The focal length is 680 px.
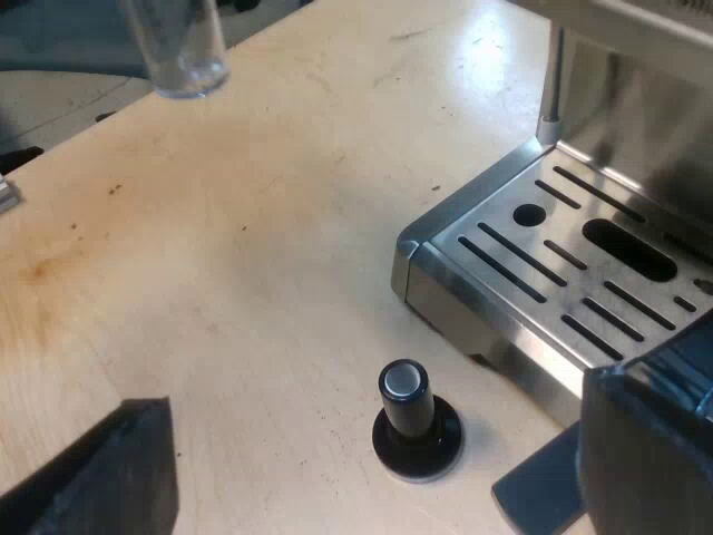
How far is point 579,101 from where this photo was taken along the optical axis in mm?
391

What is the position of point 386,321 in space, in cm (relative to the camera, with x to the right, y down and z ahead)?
(1.3, 2.7, 43.8)

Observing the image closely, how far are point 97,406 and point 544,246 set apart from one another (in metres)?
0.29

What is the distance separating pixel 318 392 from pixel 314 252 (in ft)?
0.38

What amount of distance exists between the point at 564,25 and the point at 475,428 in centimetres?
23.3

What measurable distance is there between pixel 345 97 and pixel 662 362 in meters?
0.44

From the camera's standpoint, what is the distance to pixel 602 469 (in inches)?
4.01

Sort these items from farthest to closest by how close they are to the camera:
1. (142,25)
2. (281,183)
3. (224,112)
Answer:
(224,112) > (281,183) > (142,25)

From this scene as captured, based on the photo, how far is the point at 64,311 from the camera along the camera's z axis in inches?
19.48

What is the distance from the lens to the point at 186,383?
43.6 cm

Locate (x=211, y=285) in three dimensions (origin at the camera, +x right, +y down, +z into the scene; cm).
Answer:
(-11.1, 0.4, 48.5)

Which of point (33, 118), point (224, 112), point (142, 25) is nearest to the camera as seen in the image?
point (142, 25)

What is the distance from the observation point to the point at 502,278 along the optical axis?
37.5cm

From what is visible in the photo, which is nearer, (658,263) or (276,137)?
(658,263)

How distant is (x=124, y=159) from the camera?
1.950 feet

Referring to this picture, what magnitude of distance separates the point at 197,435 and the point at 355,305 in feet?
0.42

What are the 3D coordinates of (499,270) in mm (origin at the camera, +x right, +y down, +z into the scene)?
(74, -5, 379)

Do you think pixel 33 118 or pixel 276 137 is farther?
pixel 33 118

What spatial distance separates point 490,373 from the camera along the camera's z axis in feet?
1.32

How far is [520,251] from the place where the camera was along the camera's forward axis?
0.38m

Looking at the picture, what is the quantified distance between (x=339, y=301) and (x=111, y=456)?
370mm

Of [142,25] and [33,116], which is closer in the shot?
[142,25]

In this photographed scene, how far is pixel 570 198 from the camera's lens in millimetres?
402
